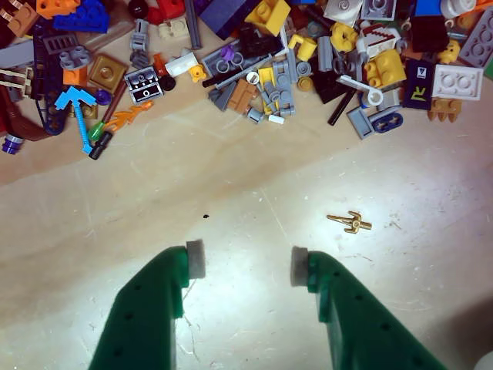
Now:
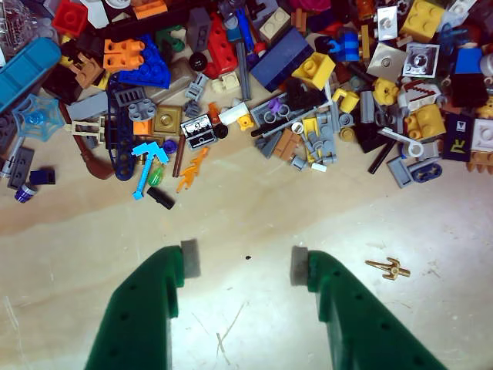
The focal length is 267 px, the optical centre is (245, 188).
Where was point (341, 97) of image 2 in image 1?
[298, 44]
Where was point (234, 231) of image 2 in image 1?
[191, 190]
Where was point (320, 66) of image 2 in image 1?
[274, 9]
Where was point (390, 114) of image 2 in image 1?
[349, 61]
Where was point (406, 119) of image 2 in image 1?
[365, 66]
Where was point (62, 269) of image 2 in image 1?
[8, 234]
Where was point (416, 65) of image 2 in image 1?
[374, 7]
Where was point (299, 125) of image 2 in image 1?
[254, 75]
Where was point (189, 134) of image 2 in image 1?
[133, 87]
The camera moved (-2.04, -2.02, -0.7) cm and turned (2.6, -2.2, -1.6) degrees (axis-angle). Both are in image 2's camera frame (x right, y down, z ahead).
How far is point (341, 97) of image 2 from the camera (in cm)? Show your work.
Match in image 1: (298, 44)
Lens distortion: small
With the camera's turn undone = (298, 44) rotated by (-2.6, 2.2, 1.6) degrees = (311, 60)
Parallax in y = 60 − 97 = -37 px
Pixels from centre = 60 − 188 = -128 px
Depth = (focal length × move down − pixels from centre × move ahead) ÷ parallax = (267 × (-2.02) − (-128) × (-0.7)) ÷ (-37) = (-539.34 − 89.6) ÷ (-37) = -628.94 ÷ (-37) = 17.0 cm
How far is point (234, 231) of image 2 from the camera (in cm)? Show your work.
Match in image 1: (191, 190)
Lens distortion: small
With the camera's turn undone = (191, 190) rotated by (-2.6, 2.2, 1.6) degrees = (201, 201)
Parallax in x = 201 − 234 = -33 px
Pixels from centre = 201 − 245 = -44 px
Depth = (focal length × move right − pixels from centre × move ahead) ÷ parallax = (267 × (-2.04) − (-44) × (-0.7)) ÷ (-33) = (-544.68 − 30.8) ÷ (-33) = -575.48 ÷ (-33) = 17.4 cm
